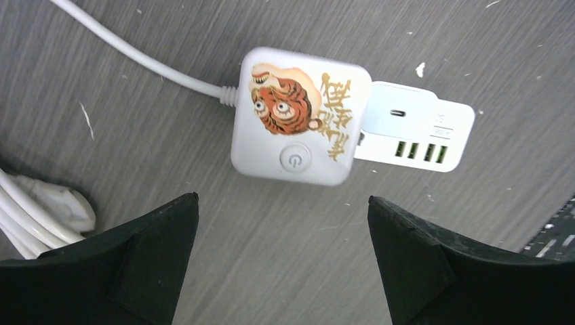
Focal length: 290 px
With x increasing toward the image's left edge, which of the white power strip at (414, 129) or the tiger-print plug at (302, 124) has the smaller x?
The white power strip.
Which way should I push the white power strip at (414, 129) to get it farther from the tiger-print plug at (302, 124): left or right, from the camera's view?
Right.
